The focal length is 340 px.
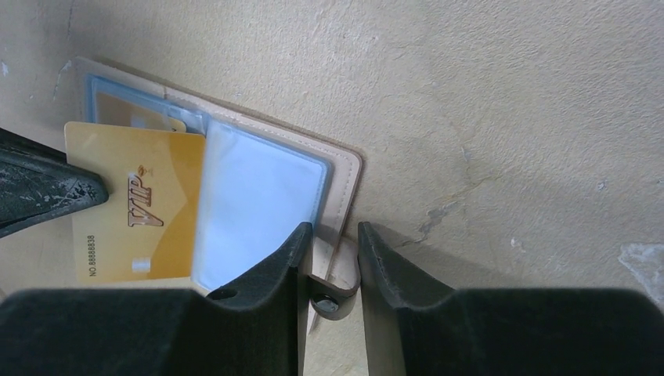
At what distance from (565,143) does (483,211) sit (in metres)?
0.036

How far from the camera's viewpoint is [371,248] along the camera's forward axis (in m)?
0.108

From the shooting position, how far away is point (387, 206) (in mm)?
145

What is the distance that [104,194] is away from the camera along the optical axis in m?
0.148

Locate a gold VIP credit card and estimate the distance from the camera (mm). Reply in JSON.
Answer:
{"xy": [134, 207], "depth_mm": 160}

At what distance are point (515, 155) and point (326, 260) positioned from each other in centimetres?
9.1

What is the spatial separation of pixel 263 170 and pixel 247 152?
0.011 metres

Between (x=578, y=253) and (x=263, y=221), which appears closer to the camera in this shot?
(x=578, y=253)

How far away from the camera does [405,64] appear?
0.125 meters

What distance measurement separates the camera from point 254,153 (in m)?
0.154

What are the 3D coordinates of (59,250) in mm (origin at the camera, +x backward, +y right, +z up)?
(-241, -200, -40)

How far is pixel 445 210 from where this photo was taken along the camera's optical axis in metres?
0.137

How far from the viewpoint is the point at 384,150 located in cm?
13.7

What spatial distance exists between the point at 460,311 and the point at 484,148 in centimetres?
10.3

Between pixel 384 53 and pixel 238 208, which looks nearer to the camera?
pixel 384 53

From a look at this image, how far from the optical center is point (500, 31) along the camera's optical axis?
0.111 m

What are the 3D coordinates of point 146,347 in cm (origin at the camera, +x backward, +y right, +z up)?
(-3.1, -1.7, -1.4)

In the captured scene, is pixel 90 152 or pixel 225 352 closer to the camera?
pixel 225 352
